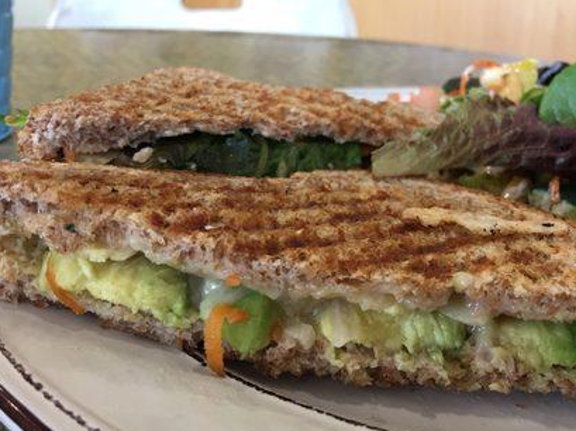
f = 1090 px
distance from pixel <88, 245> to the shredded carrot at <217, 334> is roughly 32 millimeters
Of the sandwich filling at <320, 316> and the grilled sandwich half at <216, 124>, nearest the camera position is the sandwich filling.
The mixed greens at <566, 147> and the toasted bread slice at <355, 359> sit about 128 millimeters from each other.
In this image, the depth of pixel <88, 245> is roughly 220 millimeters.
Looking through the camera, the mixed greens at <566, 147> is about 316 millimeters away.
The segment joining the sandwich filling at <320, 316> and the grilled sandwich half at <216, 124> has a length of 79 millimeters.
